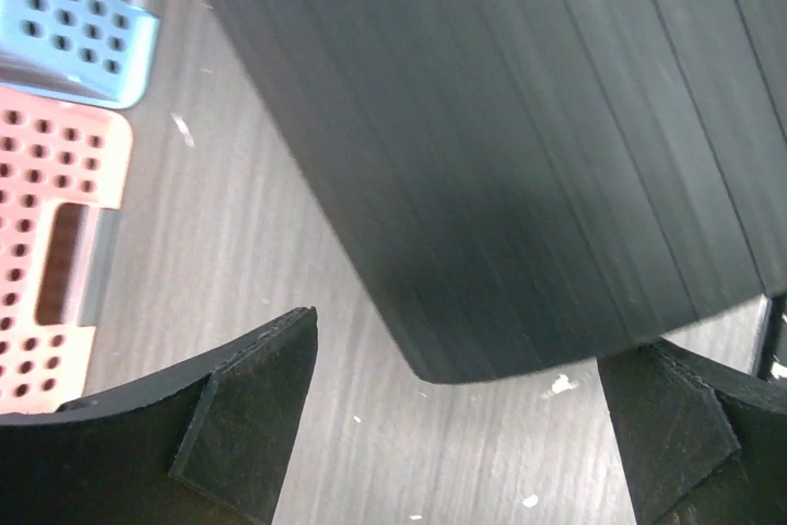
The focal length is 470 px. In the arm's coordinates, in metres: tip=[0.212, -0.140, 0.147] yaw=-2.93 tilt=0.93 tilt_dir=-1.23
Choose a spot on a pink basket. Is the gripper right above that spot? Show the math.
Pink basket: at (66, 141)
Where the gripper would land: (496, 306)
Offset right in the picture ≈ -0.258 m
Offset up in the picture ≈ 0.099 m
Picture right, in the arm's axes = (cos(yaw), sin(yaw)) = (cos(-2.93), sin(-2.93)) = (-0.978, -0.210)
Picture up, in the arm's axes = (-sin(yaw), cos(yaw)) = (0.210, -0.978)
Move = offset right * picture right + offset up * picture up = -0.258 * (-0.978, -0.210) + 0.099 * (0.210, -0.978) = (0.273, -0.043) m
Target = tip + move = (0.212, -0.140) + (0.273, -0.043) = (0.485, -0.183) m
Distance to move = sqrt(0.273^2 + (-0.043)^2) = 0.276 m
Lined up (within 0.02 m)? 0.276 >= 0.02, so no
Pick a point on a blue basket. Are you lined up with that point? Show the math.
Blue basket: at (75, 43)
Where the gripper would land: (496, 306)
Offset right in the picture ≈ -0.243 m
Offset up in the picture ≈ 0.154 m
Picture right, in the arm's axes = (cos(yaw), sin(yaw)) = (cos(-2.93), sin(-2.93)) = (-0.978, -0.210)
Picture up, in the arm's axes = (-sin(yaw), cos(yaw)) = (0.210, -0.978)
Move = offset right * picture right + offset up * picture up = -0.243 * (-0.978, -0.210) + 0.154 * (0.210, -0.978) = (0.270, -0.100) m
Target = tip + move = (0.212, -0.140) + (0.270, -0.100) = (0.482, -0.240) m
Distance to move = sqrt(0.270^2 + (-0.100)^2) = 0.288 m
Lined up (within 0.02 m)? 0.288 >= 0.02, so no
